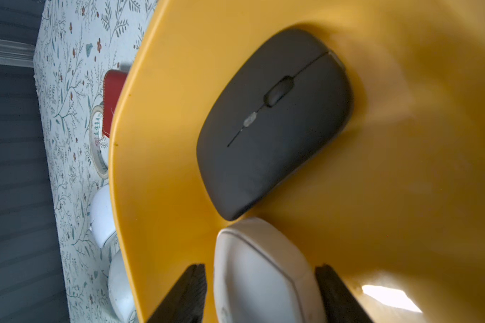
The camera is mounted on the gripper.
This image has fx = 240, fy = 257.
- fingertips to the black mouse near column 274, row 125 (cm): 5.9
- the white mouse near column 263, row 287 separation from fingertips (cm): 1.0
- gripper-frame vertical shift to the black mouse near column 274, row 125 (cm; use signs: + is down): -4.6
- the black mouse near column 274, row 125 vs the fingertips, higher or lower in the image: higher
